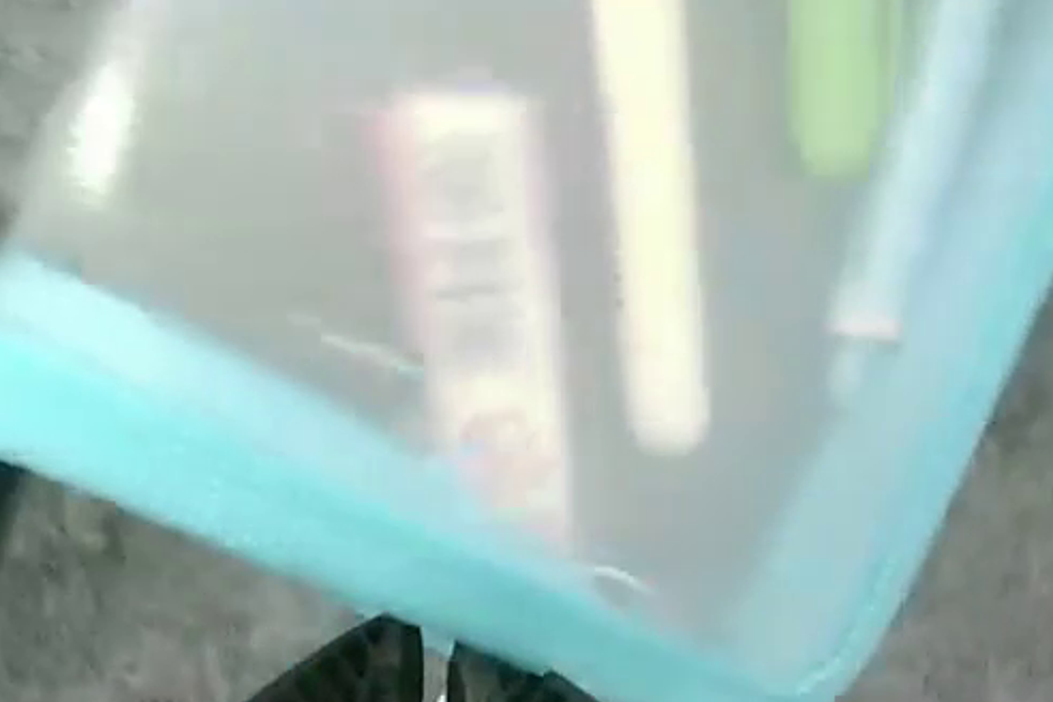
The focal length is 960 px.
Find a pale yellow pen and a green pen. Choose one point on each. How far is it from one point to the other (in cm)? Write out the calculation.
Pale yellow pen: pixel (649, 212), depth ~ 17.8 cm
Green pen: pixel (835, 60), depth ~ 17.3 cm
Gap in the image plane ~ 4.1 cm
Depth gap = 17.8 - 17.3 = 0.5 cm
Straight-line distance = sqrt(gap in the image plane**2 + depth gap**2) = sqrt(4.1**2 + 0.5**2) = 4.1 cm
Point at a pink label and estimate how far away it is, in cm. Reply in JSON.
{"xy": [474, 279], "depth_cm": 17.9}
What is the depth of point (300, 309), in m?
0.178
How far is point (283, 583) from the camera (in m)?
0.212
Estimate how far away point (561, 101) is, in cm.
17.0
